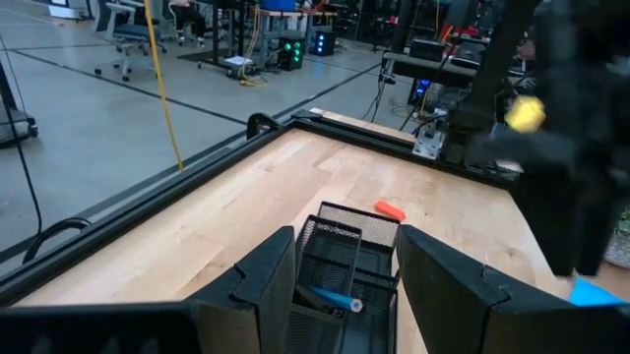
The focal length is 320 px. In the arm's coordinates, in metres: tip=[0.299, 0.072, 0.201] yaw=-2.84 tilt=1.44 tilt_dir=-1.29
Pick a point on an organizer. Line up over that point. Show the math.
Organizer: pixel (344, 261)
Spot straight below the gripper: below the image
Gap right in the image ≈ 0.038 m
Gap up in the image ≈ 0.150 m
Image right, in the arm's axes = (cos(yaw), sin(yaw)) = (cos(-2.84), sin(-2.84)) = (-0.955, -0.297)
Image up, in the arm's axes = (-sin(yaw), cos(yaw)) = (0.297, -0.955)
Move = gap right × image right + gap up × image up = 0.038 × (-0.955, -0.297) + 0.150 × (0.297, -0.955) = (0.008, -0.155) m
New position = tip + move = (0.299, 0.072) + (0.008, -0.155) = (0.307, -0.083) m
Length of the move = √(0.008² + (-0.155)²) = 0.155 m
Lined up before moving (within 0.02 m)? 0.155 ≥ 0.02, so no
